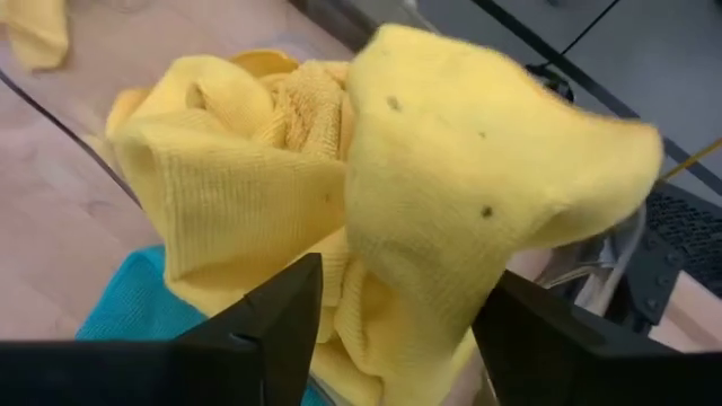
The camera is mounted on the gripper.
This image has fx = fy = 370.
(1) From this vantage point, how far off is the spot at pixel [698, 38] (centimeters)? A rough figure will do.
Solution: 175 centimeters
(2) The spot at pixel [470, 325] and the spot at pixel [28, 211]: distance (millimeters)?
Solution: 254 millimeters
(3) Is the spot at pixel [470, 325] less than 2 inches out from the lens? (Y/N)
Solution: N
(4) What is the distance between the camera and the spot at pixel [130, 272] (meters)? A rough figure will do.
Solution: 0.21 meters
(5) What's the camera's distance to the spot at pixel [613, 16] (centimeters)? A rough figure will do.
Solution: 168 centimeters
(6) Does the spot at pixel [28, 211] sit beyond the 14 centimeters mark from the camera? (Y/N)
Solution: Y
